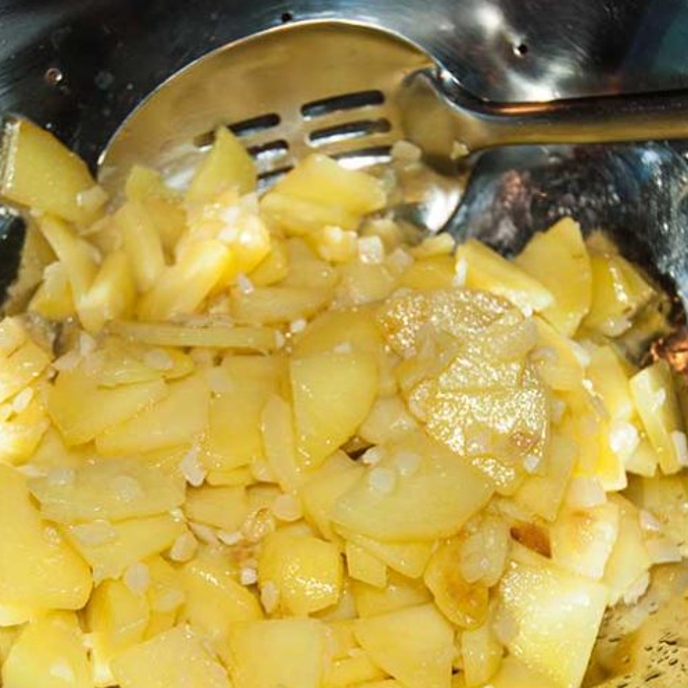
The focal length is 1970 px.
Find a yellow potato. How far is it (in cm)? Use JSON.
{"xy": [412, 494], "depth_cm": 45.4}
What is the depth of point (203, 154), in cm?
53.1
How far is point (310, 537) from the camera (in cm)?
46.3
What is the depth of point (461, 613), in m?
0.450
